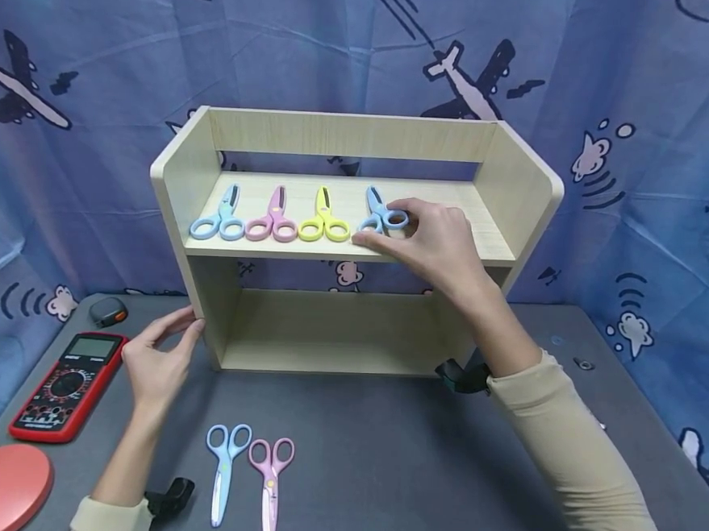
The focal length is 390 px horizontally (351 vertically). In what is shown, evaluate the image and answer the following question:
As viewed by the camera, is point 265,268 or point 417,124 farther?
point 265,268

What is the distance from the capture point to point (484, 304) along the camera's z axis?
377mm

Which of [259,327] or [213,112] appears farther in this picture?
[259,327]

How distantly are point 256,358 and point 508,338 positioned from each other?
16.31 inches

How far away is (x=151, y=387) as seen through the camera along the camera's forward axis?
0.45 meters

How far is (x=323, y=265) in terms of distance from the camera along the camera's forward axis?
2.427 feet

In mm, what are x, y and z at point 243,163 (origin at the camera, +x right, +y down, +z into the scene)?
(-173, -175, 590)

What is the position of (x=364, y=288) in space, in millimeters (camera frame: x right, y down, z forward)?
(19, 51, 785)

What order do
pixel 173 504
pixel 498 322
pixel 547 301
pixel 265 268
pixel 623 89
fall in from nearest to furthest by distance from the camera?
pixel 498 322
pixel 173 504
pixel 623 89
pixel 265 268
pixel 547 301

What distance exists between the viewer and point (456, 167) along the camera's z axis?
2.043ft

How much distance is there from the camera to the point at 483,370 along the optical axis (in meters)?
0.41

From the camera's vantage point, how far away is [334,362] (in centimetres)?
63.6

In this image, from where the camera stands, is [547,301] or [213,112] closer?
[213,112]

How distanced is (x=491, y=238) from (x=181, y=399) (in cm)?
52.1

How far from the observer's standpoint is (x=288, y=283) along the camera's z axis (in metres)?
0.77

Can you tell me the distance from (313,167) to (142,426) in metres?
0.46

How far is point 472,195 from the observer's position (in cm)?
56.6

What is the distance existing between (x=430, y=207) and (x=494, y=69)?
287mm

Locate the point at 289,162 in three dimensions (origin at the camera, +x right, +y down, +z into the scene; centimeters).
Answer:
(-10.3, -18.0, 60.5)

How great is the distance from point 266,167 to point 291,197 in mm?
118

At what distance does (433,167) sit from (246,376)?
476mm

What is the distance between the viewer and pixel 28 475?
471mm

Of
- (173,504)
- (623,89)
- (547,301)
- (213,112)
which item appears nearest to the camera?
(173,504)
